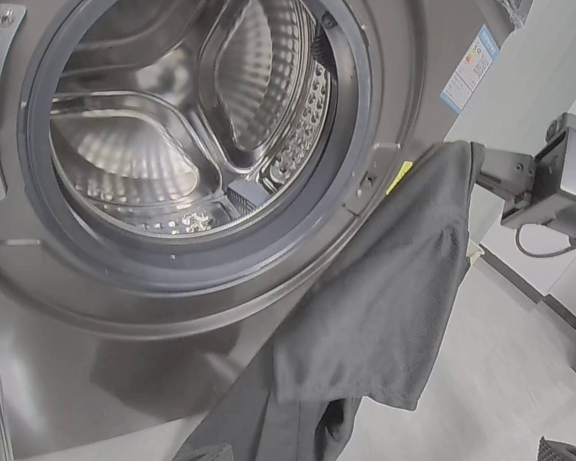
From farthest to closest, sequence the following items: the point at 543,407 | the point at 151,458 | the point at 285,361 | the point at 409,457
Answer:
1. the point at 543,407
2. the point at 409,457
3. the point at 151,458
4. the point at 285,361

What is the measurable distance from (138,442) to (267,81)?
64.9 cm

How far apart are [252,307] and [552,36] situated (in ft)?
6.283

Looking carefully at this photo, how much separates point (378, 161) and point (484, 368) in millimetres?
981

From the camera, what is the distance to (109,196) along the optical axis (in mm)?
535

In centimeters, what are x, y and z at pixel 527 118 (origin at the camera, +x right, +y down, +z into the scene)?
(136.7, -74.2, 153.9)

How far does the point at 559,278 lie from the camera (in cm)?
182.2

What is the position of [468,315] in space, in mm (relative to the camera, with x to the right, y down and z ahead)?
(816, 380, 1266)

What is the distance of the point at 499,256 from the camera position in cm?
216.1

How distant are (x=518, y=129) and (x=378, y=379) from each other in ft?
6.476

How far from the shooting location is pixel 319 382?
0.255m

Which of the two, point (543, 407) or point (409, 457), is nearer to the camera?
point (409, 457)

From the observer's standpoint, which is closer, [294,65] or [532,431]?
[294,65]

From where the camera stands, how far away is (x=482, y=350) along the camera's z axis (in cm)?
103.5

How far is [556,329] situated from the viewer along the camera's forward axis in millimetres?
1621

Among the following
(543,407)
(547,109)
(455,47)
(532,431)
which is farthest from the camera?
(547,109)

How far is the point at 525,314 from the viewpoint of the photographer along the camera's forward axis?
160.5 cm

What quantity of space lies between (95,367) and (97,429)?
0.143 m

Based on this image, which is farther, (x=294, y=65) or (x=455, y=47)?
(x=294, y=65)

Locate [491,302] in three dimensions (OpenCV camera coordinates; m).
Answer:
(1.147, 0.389, 1.541)

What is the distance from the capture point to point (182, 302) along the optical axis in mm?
361

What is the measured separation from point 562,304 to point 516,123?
5.031 feet

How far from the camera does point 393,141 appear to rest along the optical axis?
15.15 inches
